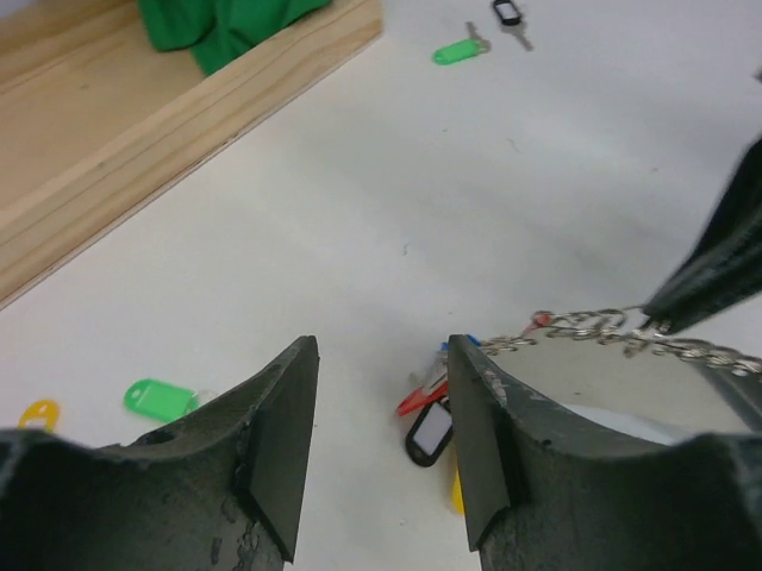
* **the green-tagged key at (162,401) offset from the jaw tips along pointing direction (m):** 0.045
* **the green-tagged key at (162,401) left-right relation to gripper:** left
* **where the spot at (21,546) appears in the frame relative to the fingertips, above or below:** below
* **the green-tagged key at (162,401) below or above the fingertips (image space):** below
